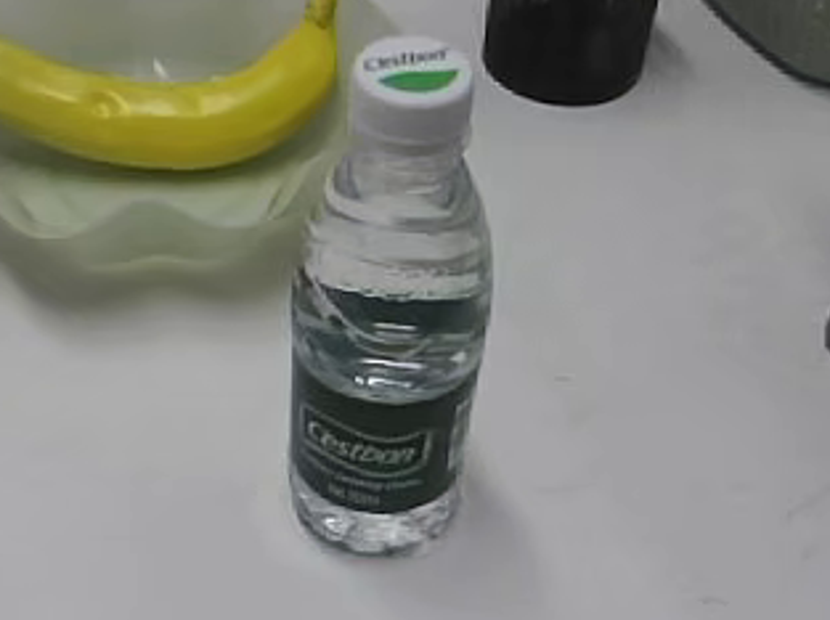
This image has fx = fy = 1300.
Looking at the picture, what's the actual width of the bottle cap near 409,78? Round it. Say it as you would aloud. One inch.
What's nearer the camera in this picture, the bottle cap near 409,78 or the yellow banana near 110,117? The bottle cap.
